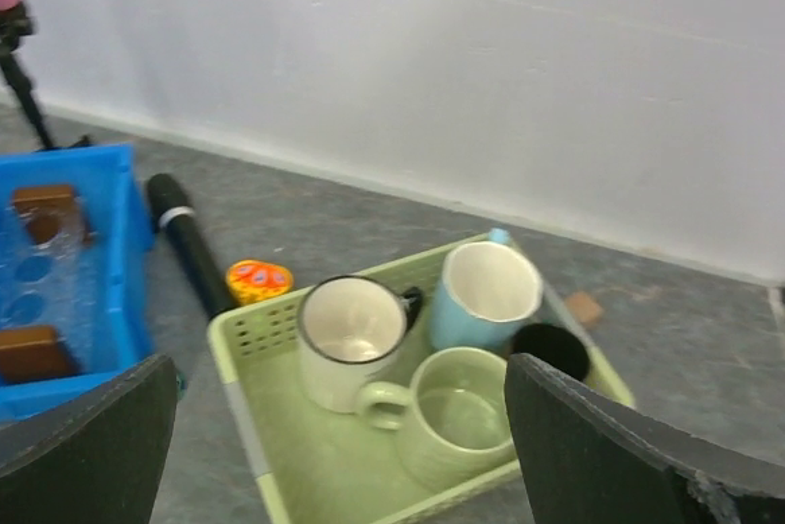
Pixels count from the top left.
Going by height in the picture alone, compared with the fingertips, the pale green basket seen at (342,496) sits lower.
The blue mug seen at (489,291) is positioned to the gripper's right.
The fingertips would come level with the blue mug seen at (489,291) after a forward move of 9.5 inches.
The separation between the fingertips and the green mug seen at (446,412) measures 15.7 inches.
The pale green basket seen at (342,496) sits 14.4 inches from the gripper's fingertips.
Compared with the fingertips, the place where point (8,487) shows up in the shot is lower.
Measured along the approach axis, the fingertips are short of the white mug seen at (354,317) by 8.8 inches.
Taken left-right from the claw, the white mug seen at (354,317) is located 0.4 inches to the right.
